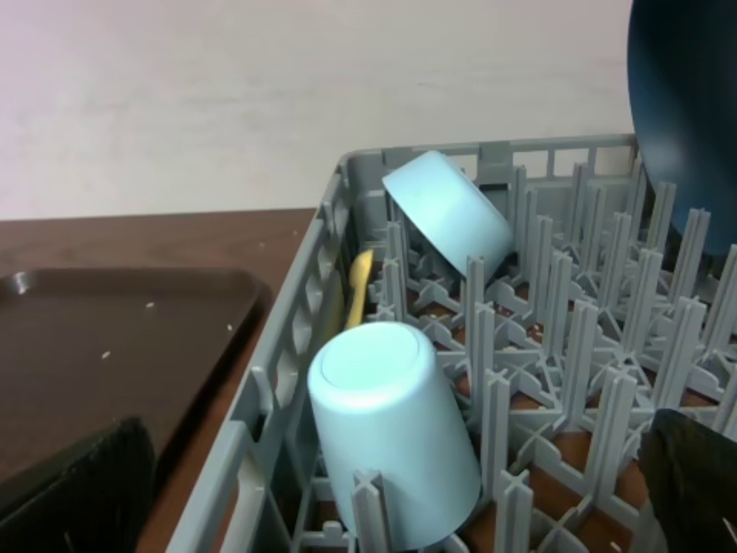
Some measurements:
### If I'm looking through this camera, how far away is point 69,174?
Approx. 65.9 centimetres

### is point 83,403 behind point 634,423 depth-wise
Yep

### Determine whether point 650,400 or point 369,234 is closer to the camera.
Point 650,400

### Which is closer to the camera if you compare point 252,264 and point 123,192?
Point 252,264

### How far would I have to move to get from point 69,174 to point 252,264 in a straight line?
Approx. 32.3 centimetres

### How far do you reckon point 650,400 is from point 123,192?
Approx. 64.2 centimetres

